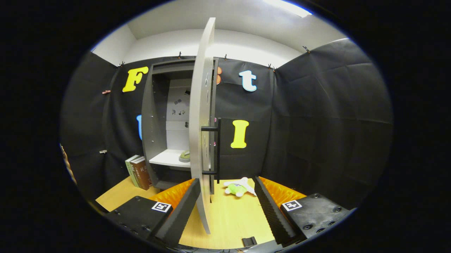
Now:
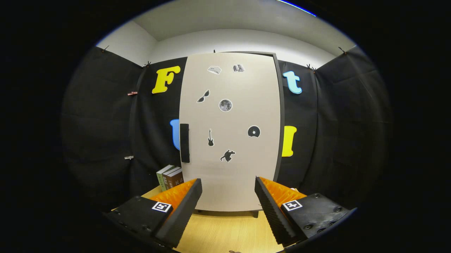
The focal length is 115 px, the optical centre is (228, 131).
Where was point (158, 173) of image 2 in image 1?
[126, 161]
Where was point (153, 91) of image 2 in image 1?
[123, 90]
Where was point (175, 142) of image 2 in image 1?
[140, 136]
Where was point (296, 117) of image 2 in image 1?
[249, 112]
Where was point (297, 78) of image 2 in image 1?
[253, 77]
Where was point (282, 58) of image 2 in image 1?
[242, 59]
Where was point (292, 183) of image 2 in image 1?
[249, 174]
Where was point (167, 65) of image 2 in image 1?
[138, 66]
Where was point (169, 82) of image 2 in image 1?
[137, 81]
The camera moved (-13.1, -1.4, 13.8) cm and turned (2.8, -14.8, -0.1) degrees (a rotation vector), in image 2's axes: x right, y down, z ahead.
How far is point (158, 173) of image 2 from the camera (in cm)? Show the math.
In image 1: (126, 161)
Lens distortion: too large to triangulate
Estimated depth ≈ 54.9 cm
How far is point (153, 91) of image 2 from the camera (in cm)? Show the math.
In image 1: (123, 90)
Lens distortion: too large to triangulate
Estimated depth ≈ 83.7 cm
